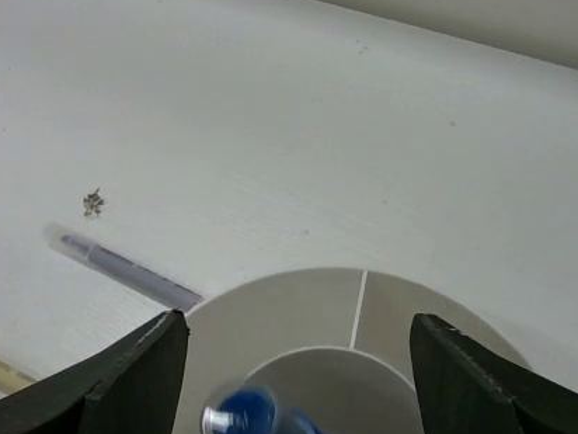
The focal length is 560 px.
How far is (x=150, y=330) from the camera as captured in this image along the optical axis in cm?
12.7

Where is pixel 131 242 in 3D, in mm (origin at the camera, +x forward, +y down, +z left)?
(338, 16, 96)

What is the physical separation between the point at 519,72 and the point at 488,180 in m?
0.11

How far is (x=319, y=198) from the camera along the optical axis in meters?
0.35

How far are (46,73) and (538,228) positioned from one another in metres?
0.38

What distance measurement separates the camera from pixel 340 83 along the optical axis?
41.2 cm

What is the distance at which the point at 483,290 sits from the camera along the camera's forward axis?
29.7cm

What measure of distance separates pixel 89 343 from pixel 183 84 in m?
0.21

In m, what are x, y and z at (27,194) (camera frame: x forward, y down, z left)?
(0.370, -0.015, 0.174)

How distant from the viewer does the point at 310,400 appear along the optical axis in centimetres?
16.1

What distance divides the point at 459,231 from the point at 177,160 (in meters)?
0.19

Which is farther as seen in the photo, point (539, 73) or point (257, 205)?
point (539, 73)

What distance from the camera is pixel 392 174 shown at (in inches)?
13.90

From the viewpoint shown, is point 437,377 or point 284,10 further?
point 284,10

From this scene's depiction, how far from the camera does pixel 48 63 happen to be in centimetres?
45.8

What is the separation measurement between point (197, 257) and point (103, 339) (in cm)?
6.9

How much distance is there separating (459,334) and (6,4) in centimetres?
54.7

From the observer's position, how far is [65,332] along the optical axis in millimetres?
303

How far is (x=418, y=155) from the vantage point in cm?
36.1

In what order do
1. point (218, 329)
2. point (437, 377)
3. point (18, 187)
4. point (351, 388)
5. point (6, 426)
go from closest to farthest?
point (6, 426) < point (437, 377) < point (351, 388) < point (218, 329) < point (18, 187)

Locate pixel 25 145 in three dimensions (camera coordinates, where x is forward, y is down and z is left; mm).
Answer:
(400, -51, 189)

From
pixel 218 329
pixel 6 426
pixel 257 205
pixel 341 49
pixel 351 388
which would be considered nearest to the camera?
pixel 6 426

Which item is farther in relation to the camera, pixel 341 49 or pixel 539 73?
pixel 341 49
